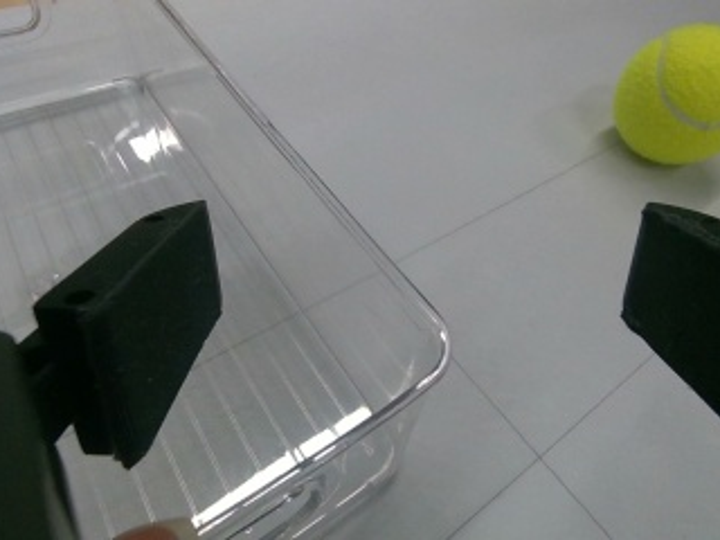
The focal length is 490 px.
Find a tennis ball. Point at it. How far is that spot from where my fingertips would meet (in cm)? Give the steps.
Where the fingertips would meet: pixel (413, 249), depth: about 10.8 cm
Tennis ball: pixel (694, 79), depth: about 22.1 cm
Ahead = object depth - fingertip depth = 22.1 - 10.8 = 11.3 cm
Right of the fingertips: about 13.3 cm
Down from the fingertips: about -8.2 cm
Straight-line distance = sqrt(ahead^2 + right^2 + down^2) = sqrt(11.3^2 + 13.3^2 + (-8.2)^2) = 19.3 cm
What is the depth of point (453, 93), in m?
0.290
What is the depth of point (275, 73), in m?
0.284
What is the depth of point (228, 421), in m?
0.158
